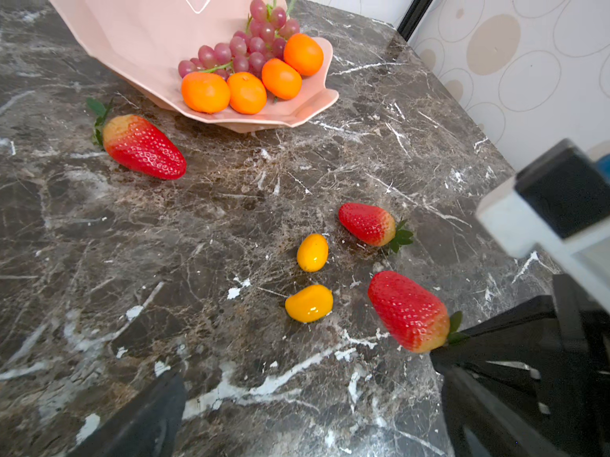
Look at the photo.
1. If objects were handed over in order from the top of the image to the bottom, which of the strawberry at 368,222 or the tangerine at 205,91 would be handed over first?
The tangerine
2. Were the strawberry at 368,222 dragged directly toward the gripper, would it drift left or right in this view?
Left
3. To approach the tangerine at 205,91 from the side away from the strawberry at 368,222, do I come in from the right or left, in the camera view?
Left
4. Would turning the camera to the right make the tangerine at 205,91 drift toward the edge of the frame?
Yes
